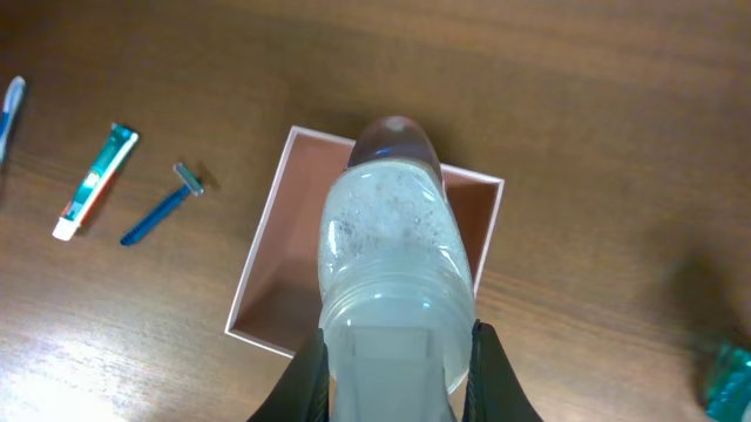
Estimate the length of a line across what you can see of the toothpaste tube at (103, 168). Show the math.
Real size ≈ 14.8 cm
Endpoints: (62, 240), (127, 128)
Size in the image = √((127 − 62)² + (240 − 128)²) = 129 px
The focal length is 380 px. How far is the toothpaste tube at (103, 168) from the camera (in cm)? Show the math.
Depth = focal length × real size / size in the image = 380 × 14.8 / 129 = 43.6 cm
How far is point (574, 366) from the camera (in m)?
0.377
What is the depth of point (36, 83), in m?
0.486
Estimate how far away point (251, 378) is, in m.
0.406
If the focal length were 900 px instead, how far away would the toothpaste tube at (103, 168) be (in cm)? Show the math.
Depth = focal length × real size / size in the image = 900 × 14.8 / 129 = 103.3 cm
